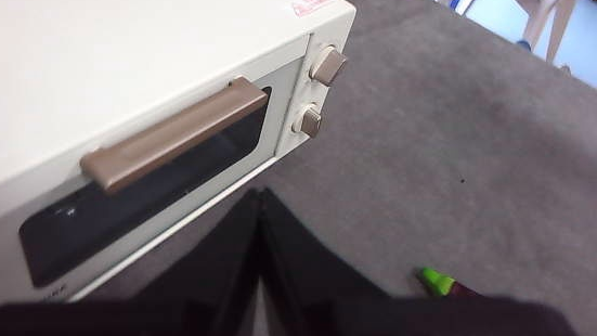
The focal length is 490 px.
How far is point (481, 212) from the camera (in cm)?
56.3
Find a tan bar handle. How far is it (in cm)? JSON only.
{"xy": [116, 165], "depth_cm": 29.0}
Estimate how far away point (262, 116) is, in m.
0.448
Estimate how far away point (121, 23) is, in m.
0.368
